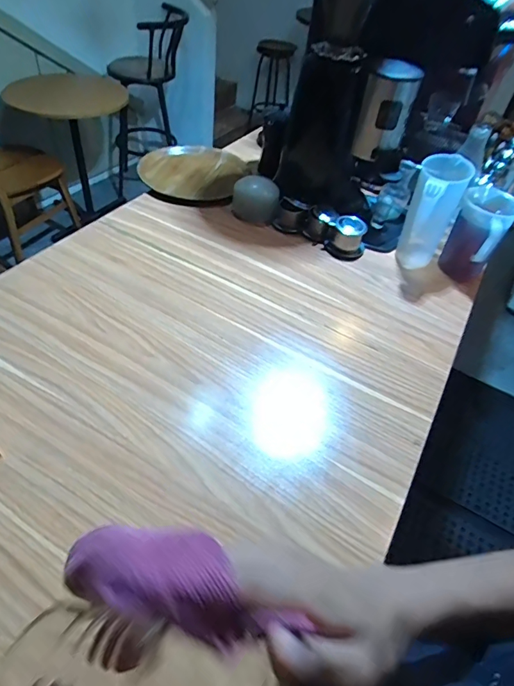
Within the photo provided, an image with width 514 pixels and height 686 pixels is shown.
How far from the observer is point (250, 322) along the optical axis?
81.2cm

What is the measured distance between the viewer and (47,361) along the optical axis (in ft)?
2.289

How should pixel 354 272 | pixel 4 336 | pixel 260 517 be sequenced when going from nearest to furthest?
pixel 260 517, pixel 4 336, pixel 354 272

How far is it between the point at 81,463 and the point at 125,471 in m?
0.062

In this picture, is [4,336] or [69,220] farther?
[69,220]

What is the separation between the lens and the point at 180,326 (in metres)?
0.782

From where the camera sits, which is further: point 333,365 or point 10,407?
point 333,365

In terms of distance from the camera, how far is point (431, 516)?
5.444 feet

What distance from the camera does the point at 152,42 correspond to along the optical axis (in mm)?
2356

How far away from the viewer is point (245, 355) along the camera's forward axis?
754 millimetres

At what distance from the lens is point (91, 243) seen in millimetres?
913

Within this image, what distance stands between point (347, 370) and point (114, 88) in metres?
2.182

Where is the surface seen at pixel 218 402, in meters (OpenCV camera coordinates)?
(-0.060, 0.094, 0.679)

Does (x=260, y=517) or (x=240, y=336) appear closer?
(x=260, y=517)

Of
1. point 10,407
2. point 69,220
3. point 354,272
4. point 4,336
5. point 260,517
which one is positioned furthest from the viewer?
point 69,220

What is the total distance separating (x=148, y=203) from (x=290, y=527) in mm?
818

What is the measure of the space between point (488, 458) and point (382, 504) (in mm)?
1593

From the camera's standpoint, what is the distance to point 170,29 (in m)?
2.342

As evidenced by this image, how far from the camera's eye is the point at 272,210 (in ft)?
3.382

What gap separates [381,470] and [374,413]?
0.101m

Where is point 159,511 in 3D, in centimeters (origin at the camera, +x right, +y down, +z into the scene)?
(-12.5, 21.6, 55.5)

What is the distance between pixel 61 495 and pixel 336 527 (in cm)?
35.8

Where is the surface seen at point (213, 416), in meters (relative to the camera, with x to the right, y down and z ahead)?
(-0.067, 0.112, 0.660)
